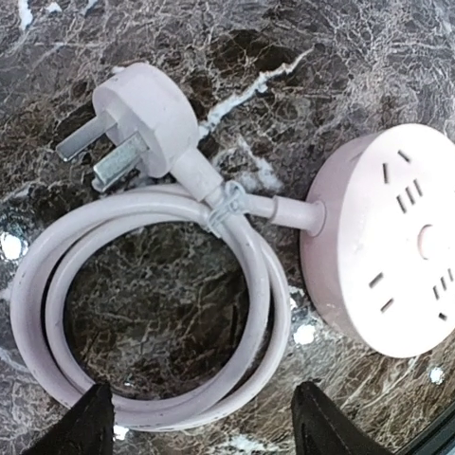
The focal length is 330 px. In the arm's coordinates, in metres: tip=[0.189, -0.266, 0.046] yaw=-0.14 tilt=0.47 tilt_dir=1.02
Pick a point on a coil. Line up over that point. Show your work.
Coil: at (190, 407)
Going straight down, the gripper lands at: (190, 361)
Offset right in the image ≈ -0.003 m
Offset up in the image ≈ -0.016 m
Image right, in the arm's axes = (cos(yaw), sin(yaw)) = (cos(-0.14), sin(-0.14)) = (0.990, -0.140)
Image up, in the arm's axes = (-sin(yaw), cos(yaw)) = (0.140, 0.990)
Move = offset right × image right + offset up × image up = -0.003 × (0.990, -0.140) + (-0.016) × (0.140, 0.990) = (-0.005, -0.015) m
Goal = tip + move = (0.189, -0.266) + (-0.005, -0.015) = (0.184, -0.281) m
Distance to move = √((-0.005)² + (-0.015)²) = 0.016 m
Lined up already (within 0.02 m)? 0.016 < 0.02, so yes
